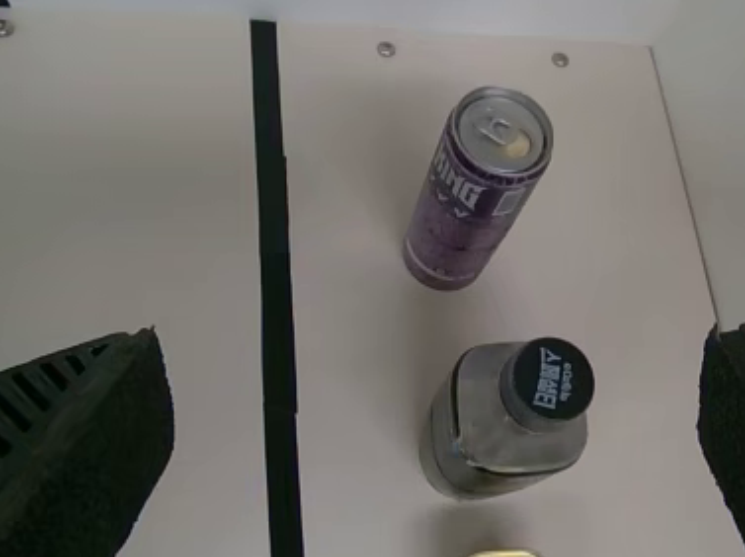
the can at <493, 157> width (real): 0.053m
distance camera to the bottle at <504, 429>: 0.356m
